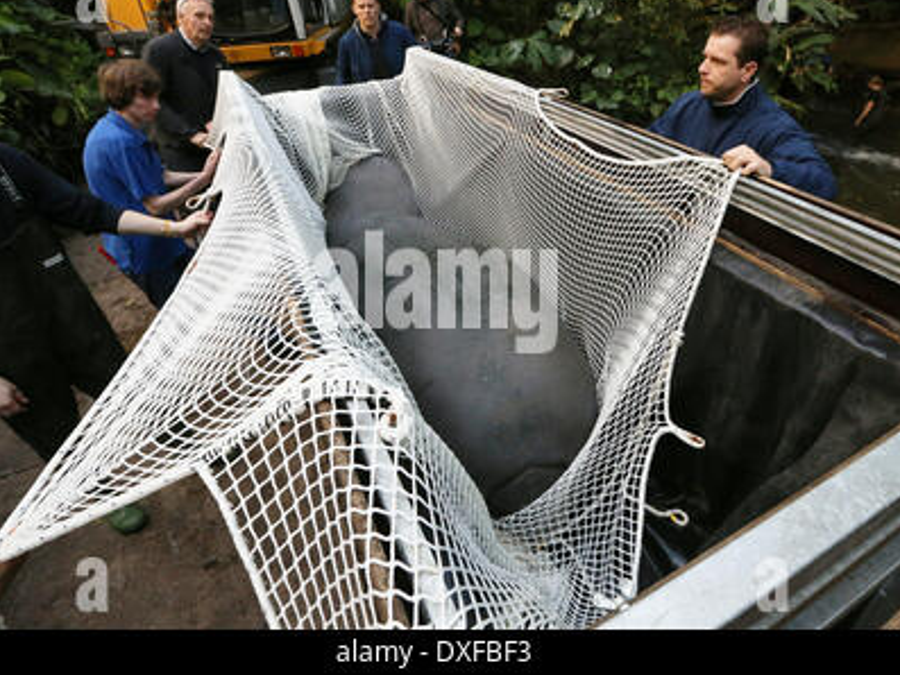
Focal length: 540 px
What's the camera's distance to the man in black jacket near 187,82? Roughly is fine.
Looks like 261 centimetres.
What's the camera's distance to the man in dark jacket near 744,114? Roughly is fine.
Looks like 182 centimetres.
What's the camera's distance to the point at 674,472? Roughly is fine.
Looks like 164 centimetres.
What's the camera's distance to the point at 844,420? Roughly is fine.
Looks like 123 centimetres.
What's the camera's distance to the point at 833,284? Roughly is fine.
Looks like 126 centimetres.
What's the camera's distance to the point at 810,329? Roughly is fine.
Looks like 127 centimetres.
